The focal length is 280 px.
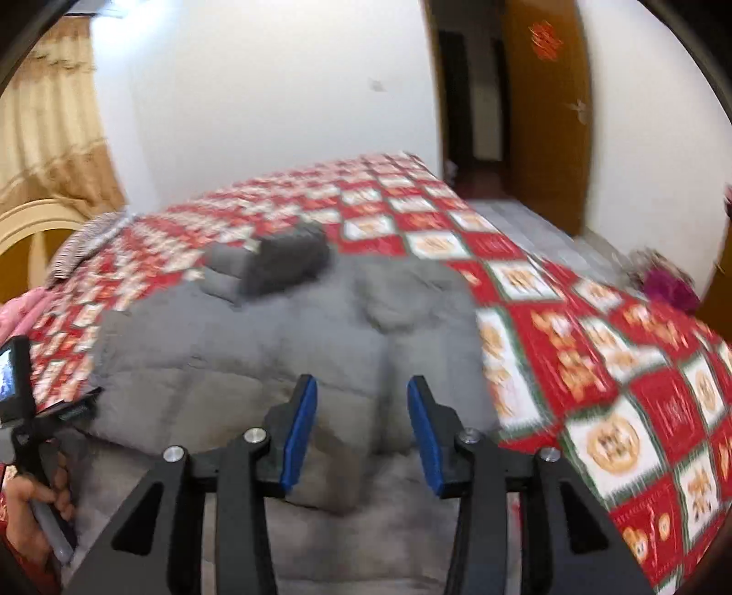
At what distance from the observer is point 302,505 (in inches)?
5.14

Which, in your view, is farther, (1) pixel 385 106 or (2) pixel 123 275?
(1) pixel 385 106

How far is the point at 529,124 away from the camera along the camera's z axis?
5.113ft

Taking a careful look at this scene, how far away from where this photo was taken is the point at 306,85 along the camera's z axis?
4.741 feet

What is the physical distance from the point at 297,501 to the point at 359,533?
40 millimetres

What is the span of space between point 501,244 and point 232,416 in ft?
1.353

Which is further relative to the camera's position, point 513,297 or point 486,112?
point 486,112

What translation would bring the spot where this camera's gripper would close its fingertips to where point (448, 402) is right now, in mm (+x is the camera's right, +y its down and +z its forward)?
(57, 22, 40)

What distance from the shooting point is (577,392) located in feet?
0.580

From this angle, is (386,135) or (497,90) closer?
(386,135)

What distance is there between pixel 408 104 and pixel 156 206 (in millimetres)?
2200

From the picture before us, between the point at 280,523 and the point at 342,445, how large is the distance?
65 mm

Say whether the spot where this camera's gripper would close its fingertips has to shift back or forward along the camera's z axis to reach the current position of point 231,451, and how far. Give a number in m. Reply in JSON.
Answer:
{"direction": "back", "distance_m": 0.064}

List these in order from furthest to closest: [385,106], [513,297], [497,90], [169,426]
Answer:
[497,90], [385,106], [513,297], [169,426]

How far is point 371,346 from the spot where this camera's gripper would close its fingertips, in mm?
83

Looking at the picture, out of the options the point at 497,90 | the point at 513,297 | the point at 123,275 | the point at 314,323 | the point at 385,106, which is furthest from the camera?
the point at 497,90

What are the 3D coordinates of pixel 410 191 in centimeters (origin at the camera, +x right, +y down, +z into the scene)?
(12.1, -28.5, 61.0)

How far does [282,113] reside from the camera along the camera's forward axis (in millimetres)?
1556

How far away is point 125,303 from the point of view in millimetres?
413

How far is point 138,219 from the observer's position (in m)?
1.163

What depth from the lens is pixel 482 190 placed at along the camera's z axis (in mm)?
2363

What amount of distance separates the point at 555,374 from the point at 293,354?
222 mm

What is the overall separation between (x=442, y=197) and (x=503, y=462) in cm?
60.4

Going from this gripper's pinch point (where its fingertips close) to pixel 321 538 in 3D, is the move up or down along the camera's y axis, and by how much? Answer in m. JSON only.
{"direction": "down", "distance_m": 0.091}

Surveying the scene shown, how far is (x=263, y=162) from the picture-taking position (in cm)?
176.7

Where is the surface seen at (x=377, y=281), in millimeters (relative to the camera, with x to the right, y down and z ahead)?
(17, -29, 265)

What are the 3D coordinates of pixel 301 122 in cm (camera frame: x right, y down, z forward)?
(-40.7, -133.3, 162.0)
